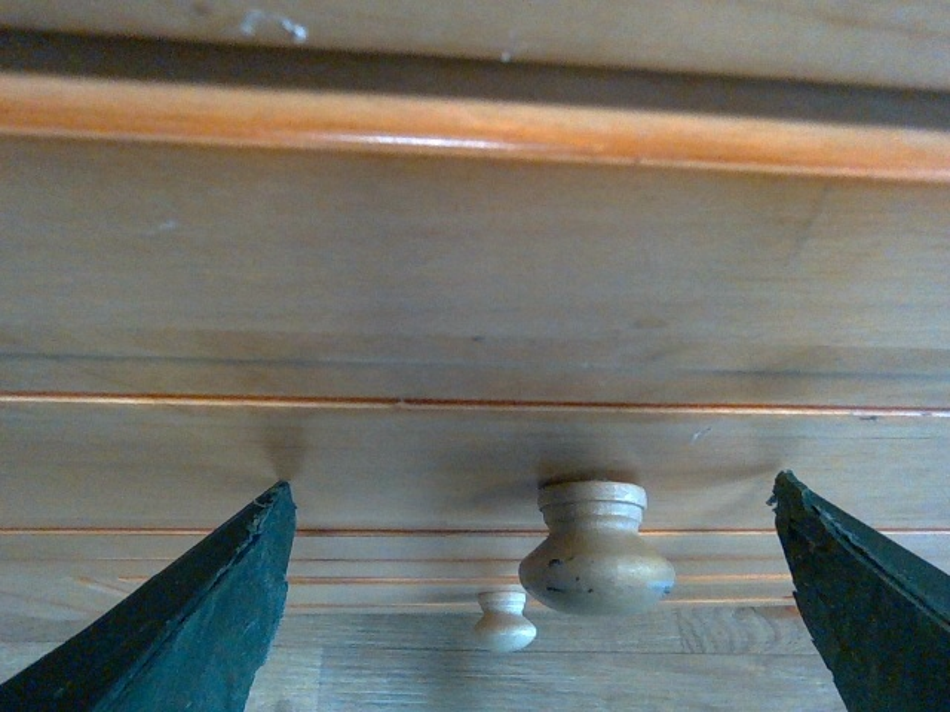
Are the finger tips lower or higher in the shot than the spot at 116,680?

Higher

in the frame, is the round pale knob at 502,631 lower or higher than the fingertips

Lower

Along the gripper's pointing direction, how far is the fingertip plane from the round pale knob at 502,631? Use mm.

Approximately 66 mm

